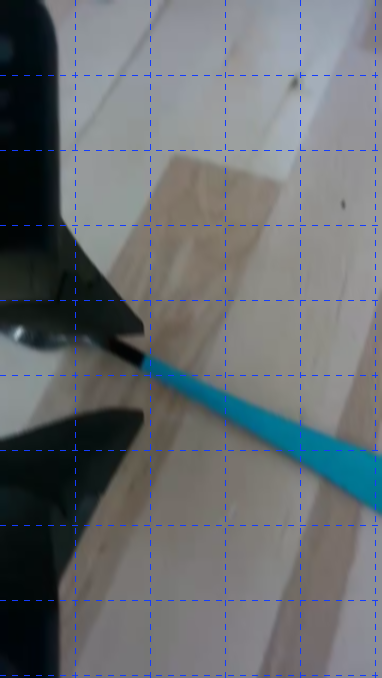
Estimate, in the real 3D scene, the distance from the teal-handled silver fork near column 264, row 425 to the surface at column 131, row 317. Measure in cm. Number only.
4.6
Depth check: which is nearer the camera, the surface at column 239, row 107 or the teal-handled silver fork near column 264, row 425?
teal-handled silver fork near column 264, row 425
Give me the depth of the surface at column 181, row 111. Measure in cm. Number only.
12.7
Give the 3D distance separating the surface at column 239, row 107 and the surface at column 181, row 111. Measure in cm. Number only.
2.1
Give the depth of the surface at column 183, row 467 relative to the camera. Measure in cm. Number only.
8.9
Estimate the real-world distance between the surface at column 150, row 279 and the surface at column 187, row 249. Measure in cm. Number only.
1.5
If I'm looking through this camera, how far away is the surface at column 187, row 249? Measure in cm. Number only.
10.9
